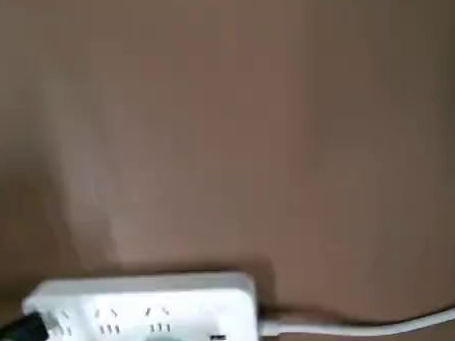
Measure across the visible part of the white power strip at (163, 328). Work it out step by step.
Real size ≈ 16.4 cm
Edges: (51, 328), (257, 328)
Size in the image = 257 - 51 = 206 px
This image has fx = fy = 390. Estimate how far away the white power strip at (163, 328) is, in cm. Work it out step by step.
Depth = focal length × real size / size in the image = 390 × 16.4 / 206 = 31.0 cm
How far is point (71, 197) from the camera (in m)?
0.301
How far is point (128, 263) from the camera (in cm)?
31.7
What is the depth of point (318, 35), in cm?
24.7
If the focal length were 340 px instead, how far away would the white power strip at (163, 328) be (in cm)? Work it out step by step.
Depth = focal length × real size / size in the image = 340 × 16.4 / 206 = 27.1 cm
